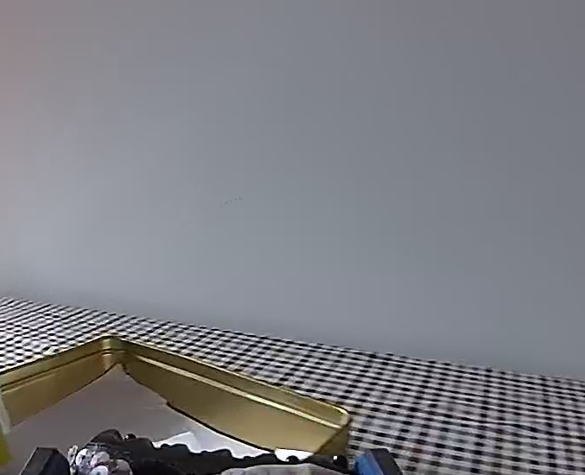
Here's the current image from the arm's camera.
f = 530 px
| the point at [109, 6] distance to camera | 22 in |
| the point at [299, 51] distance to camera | 20 in |
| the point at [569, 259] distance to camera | 18 in |
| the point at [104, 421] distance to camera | 12 in |
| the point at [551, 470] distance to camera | 12 in |
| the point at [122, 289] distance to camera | 24 in |
